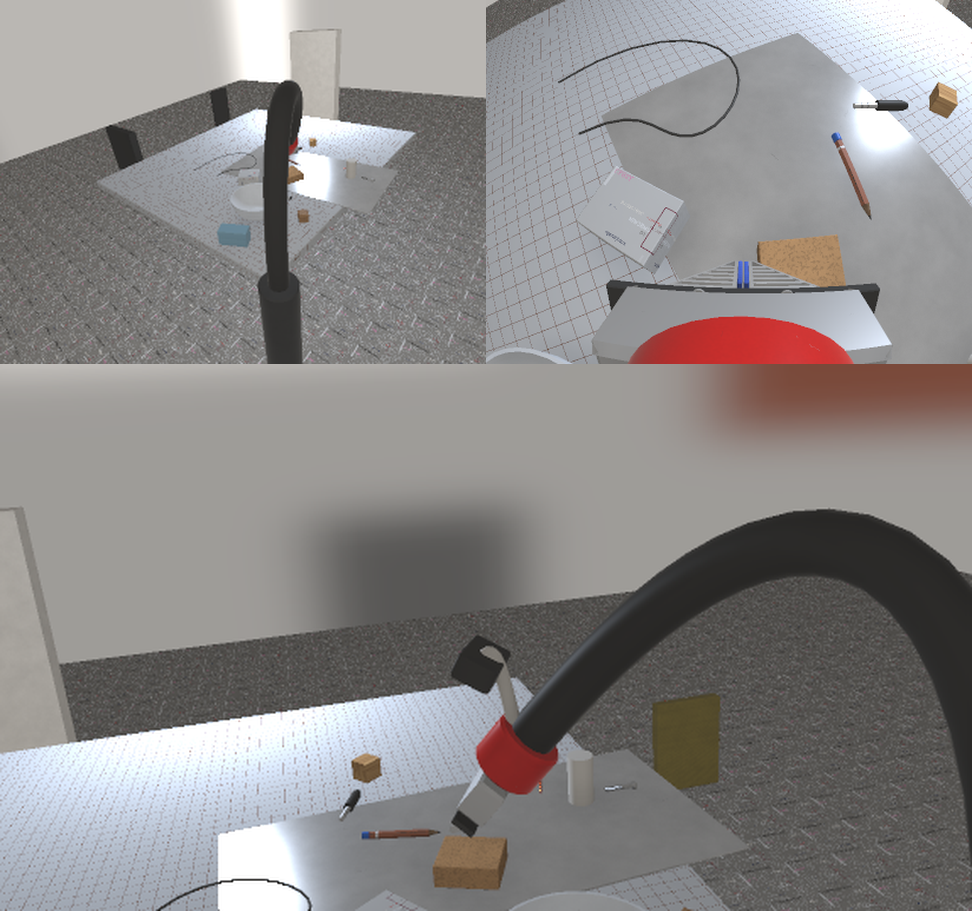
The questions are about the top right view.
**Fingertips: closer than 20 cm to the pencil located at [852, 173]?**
Yes.

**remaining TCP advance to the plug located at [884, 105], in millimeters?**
168 mm.

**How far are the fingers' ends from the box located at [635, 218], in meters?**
0.103 m.

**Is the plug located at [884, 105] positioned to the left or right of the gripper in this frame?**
Right.

